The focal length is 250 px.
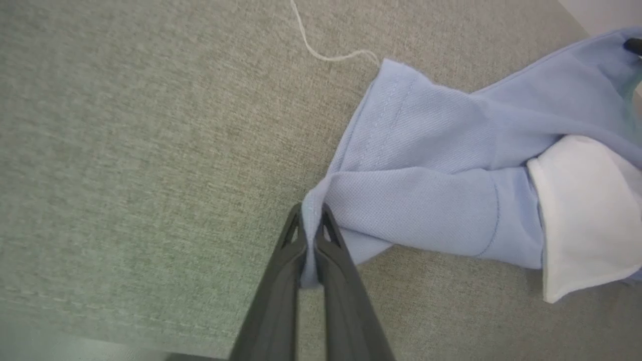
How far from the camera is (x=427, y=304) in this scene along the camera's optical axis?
142 mm

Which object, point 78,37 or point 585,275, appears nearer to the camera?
point 78,37

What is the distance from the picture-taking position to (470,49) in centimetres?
16.0

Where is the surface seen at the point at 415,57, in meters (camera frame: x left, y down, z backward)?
(-0.056, -0.068, -0.142)

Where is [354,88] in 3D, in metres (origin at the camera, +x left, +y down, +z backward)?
(-0.018, -0.045, -0.127)

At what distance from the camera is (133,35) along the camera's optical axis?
97 mm

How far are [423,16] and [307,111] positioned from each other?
0.102m

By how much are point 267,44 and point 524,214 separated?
16.7cm

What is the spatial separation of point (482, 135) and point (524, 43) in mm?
121

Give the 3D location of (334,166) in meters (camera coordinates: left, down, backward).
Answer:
(-0.007, -0.004, -0.119)

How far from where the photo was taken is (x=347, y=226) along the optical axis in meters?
0.112

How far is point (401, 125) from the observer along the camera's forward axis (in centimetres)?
12.2

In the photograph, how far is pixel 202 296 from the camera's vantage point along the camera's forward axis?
0.355ft

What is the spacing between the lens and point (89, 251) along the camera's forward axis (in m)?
0.094

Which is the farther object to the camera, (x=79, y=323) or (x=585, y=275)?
(x=585, y=275)

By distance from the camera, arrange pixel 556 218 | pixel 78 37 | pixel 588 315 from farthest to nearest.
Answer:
1. pixel 588 315
2. pixel 556 218
3. pixel 78 37

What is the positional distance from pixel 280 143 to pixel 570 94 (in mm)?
224

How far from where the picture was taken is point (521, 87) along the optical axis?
0.163 meters

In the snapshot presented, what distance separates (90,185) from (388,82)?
0.453ft

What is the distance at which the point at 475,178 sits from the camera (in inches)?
5.16

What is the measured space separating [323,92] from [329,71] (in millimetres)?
12

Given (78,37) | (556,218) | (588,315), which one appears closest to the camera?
(78,37)
